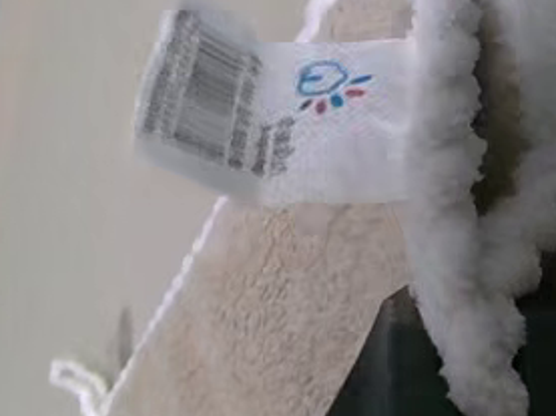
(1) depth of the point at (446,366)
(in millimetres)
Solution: 66 mm
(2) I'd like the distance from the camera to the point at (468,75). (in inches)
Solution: 3.4 in
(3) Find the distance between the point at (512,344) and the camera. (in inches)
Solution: 2.6 in
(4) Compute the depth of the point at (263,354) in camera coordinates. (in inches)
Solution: 5.0 in
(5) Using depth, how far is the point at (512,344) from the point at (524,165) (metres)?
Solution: 0.024 m
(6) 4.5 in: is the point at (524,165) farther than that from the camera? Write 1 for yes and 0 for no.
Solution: 0
